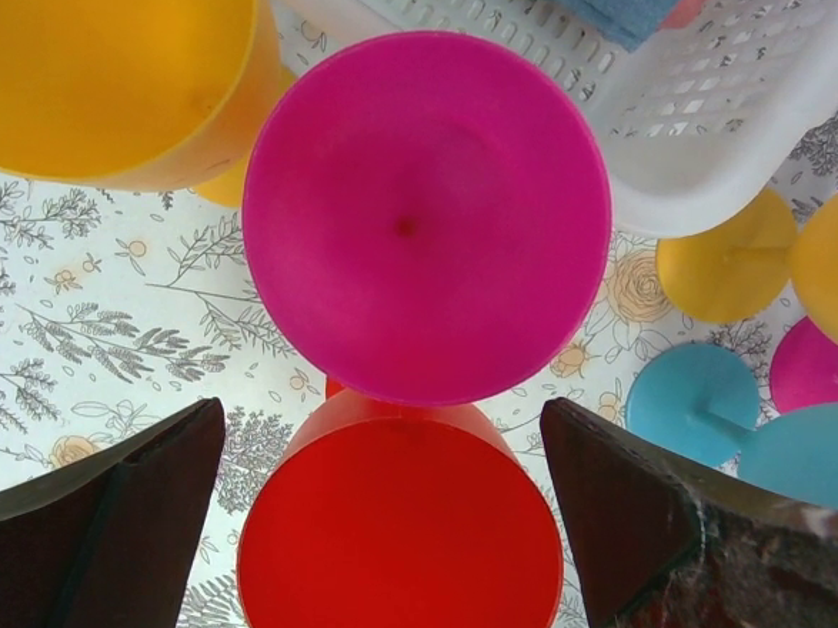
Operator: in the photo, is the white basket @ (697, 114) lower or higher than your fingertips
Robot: Higher
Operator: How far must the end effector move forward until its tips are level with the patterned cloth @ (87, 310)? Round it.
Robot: 12 cm
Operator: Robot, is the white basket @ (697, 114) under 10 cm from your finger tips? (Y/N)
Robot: N
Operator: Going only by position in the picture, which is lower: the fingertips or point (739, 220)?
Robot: The fingertips
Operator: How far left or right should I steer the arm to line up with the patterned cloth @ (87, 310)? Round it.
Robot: Left by 16 cm
